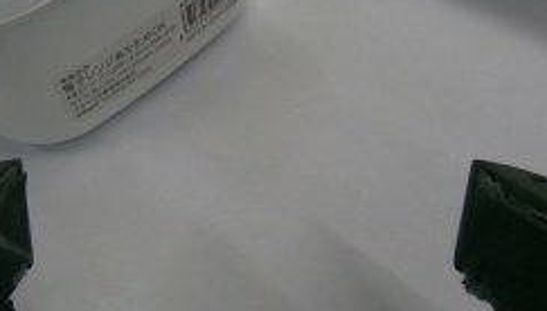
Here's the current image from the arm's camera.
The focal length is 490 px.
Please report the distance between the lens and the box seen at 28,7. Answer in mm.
99
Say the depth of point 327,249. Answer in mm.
134
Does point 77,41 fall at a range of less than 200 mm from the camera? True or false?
true
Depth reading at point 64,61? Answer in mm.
119
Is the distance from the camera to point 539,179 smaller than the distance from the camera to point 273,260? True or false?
true
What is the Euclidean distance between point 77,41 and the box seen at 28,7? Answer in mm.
20
